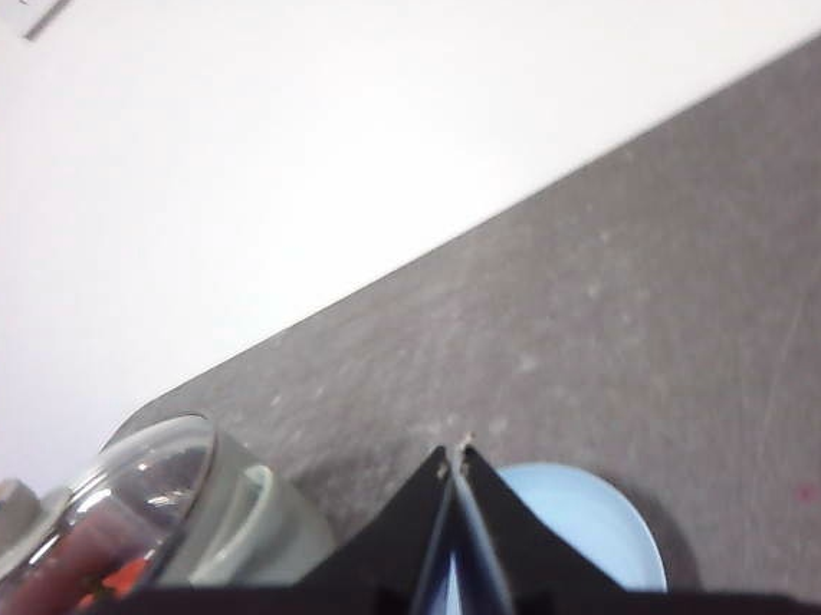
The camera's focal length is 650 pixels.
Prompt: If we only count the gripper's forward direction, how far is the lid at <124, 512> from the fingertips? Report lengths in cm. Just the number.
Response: 28.3

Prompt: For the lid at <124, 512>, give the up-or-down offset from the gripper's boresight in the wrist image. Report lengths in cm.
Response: down: 21.9

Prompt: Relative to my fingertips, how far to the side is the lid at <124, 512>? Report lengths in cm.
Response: left: 24.0

